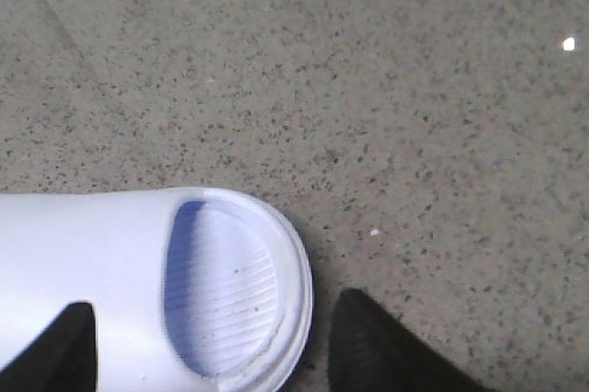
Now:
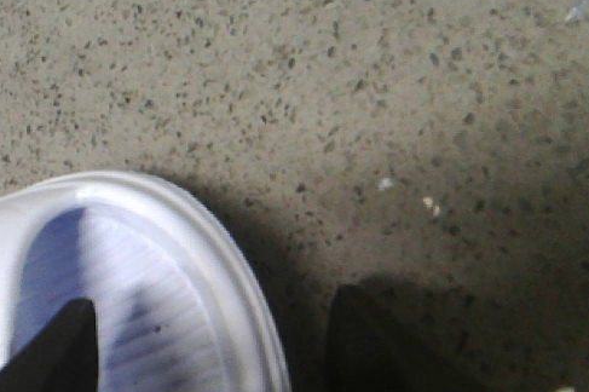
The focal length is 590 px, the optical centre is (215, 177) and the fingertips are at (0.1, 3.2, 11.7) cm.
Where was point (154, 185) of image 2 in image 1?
[251, 197]
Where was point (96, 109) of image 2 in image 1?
[208, 162]
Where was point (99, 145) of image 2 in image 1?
[205, 183]
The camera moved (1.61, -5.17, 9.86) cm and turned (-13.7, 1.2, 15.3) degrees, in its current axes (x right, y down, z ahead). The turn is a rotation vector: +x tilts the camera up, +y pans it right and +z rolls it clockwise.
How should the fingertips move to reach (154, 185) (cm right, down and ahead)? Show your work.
Same point in image 1: (251, 197)
Lens distortion: small
Without the rotation = (251, 197) rotated by (13.7, -1.2, -15.3) degrees = (224, 47)
Parallax in y = 47 - 185 = -138 px
Pixels from centre = 47 - 177 = -130 px
Depth = (focal length · move down - pixels from centre · move ahead) / parallax = (590 · (-5.17) - (-130) · 9.86) / (-138) = (-3050.3 - (-1281.8)) / (-138) = -1768.5 / (-138) = 12.8 cm
Right of the camera = (x - centre x) · depth / focal length = (154 - 215) · 12.8 / 590 = -1.3 cm
Down from the camera = (y - centre y) · depth / focal length = (185 - 177) · 12.8 / 590 = 0.2 cm
From the fingertips = (right, down, depth) - fingertips = (-1.3, 0.2, 12.8) - (0.1, 3.2, 11.7) = (-1.4, -3.0, 1.1) cm
Is that point where the fingertips would close? no
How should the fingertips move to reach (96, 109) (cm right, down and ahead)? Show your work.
Same point in image 1: (208, 162)
Lens distortion: small
Without the rotation = (208, 162) rotated by (13.7, -1.2, -15.3) degrees = (172, 23)
Parallax in y = 23 - 109 = -86 px
Pixels from centre = 23 - 177 = -154 px
Depth = (focal length · move down - pixels from centre · move ahead) / parallax = (590 · (-5.17) - (-154) · 9.86) / (-86) = (-3050.3 - (-1518.44)) / (-86) = -1531.86 / (-86) = 17.8 cm
Right of the camera = (x - centre x) · depth / focal length = (96 - 215) · 17.8 / 590 = -3.6 cm
Down from the camera = (y - centre y) · depth / focal length = (109 - 177) · 17.8 / 590 = -2.1 cm
From the fingertips = (right, down, depth) - fingertips = (-3.6, -2.1, 17.8) - (0.1, 3.2, 11.7) = (-3.7, -5.3, 6.1) cm
Is that point where the fingertips would close? no
